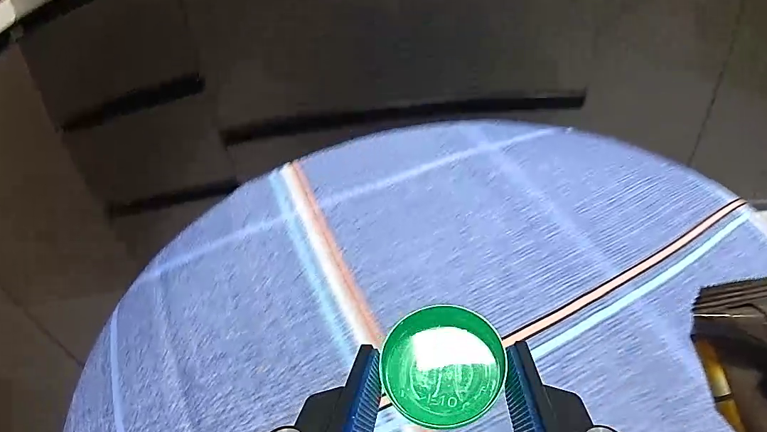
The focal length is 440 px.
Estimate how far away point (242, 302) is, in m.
0.249
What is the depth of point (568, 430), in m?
0.084
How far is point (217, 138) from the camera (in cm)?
69.2
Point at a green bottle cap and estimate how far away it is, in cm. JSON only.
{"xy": [441, 358], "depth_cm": 12.2}
